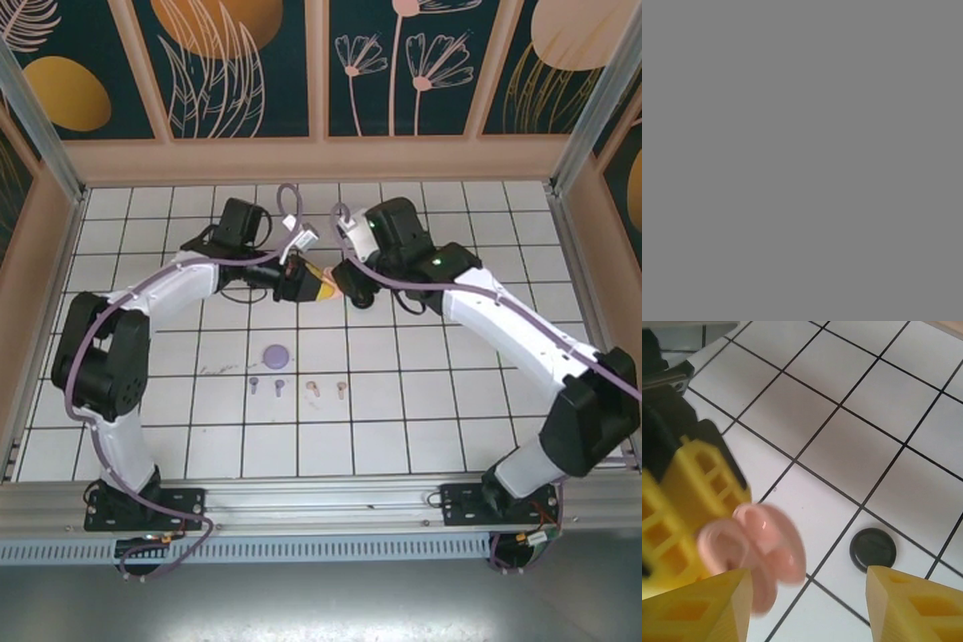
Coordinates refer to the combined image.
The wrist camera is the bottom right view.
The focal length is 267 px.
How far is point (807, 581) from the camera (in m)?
0.289
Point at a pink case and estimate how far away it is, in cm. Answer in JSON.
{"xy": [759, 544], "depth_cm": 12.4}
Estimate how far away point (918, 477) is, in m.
0.323
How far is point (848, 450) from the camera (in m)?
0.337
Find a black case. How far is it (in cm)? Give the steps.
Pixel: (872, 549)
Edge pixels: (849, 554), (894, 544)
Span in the image = √((894 - 849)² + (554 - 544)²) = 46 px
Real span ≈ 4.9 cm
Distance = focal length · real span / span in the image = 267 · 4.9 / 46 = 28.4 cm
